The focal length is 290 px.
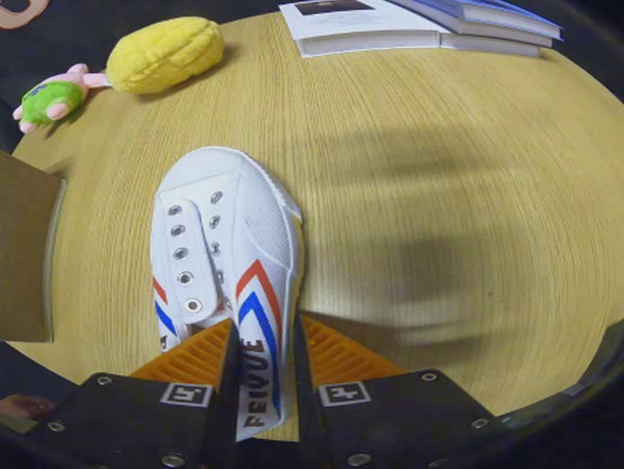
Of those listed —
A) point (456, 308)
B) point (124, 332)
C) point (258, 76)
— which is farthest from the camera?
point (258, 76)

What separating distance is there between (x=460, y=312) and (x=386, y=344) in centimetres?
4.6

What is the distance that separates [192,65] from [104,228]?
0.735ft

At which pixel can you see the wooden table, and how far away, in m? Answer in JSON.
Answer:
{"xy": [448, 182], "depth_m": 0.177}

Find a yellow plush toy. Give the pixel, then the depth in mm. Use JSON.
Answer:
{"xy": [166, 54], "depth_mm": 228}

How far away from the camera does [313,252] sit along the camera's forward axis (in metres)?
0.18

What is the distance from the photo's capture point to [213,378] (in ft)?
0.30

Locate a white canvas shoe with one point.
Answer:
[223,244]

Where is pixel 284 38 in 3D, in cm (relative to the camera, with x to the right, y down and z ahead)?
(-2.3, -26.4, 27.5)

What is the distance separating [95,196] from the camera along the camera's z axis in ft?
0.82

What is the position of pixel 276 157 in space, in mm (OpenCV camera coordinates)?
(-25, -65, 210)

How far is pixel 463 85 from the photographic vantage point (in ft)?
0.69

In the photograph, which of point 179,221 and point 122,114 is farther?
point 122,114

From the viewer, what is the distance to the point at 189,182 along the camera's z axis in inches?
6.72

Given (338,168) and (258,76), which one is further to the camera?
(258,76)

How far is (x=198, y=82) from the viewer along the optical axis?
0.27 meters

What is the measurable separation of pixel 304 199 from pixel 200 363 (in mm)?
132

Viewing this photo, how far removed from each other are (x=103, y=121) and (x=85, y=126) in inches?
2.06

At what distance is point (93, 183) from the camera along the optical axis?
0.26m

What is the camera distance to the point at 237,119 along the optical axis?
0.23m
